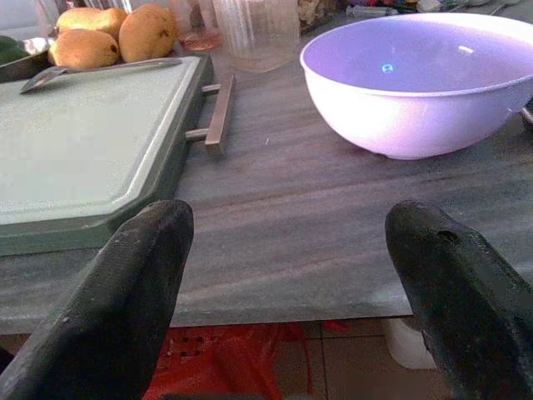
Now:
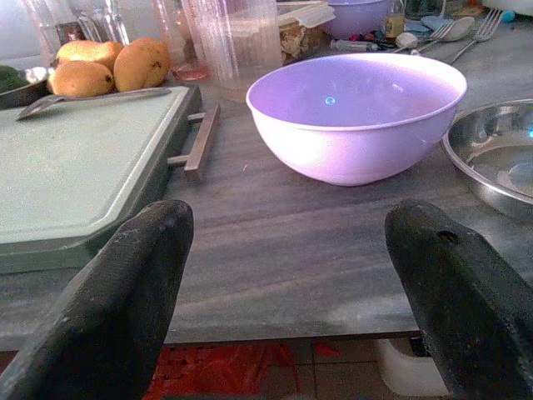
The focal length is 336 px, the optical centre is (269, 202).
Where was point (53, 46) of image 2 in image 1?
[51, 14]
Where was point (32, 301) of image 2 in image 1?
[54, 282]
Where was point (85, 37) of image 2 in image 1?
[85, 4]
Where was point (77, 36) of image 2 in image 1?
[77, 3]
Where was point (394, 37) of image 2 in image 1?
[414, 2]
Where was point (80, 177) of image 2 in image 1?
[94, 152]
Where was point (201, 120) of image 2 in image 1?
[216, 91]
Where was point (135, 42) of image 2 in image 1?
[140, 8]
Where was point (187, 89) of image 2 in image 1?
[199, 59]
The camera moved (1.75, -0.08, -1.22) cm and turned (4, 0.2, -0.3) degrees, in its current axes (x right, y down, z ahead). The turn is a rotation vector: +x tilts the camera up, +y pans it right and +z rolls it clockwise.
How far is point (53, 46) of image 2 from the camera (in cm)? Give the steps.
Same point in image 1: (51, 14)
Lens distortion: small
Corrected for the turn = (51, 14) rotated by (-4, -0.2, 0.3) degrees = (58, 42)
Disparity in x = 58 − 53 = 5 px, too small to triangulate
Estimated depth ≈ 61.4 cm
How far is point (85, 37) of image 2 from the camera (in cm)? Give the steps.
Same point in image 1: (85, 4)
Lens distortion: small
Corrected for the turn = (85, 4) rotated by (-4, -0.2, 0.3) degrees = (91, 33)
Disparity in x = 91 − 85 = 6 px, too small to triangulate
Estimated depth ≈ 53.4 cm
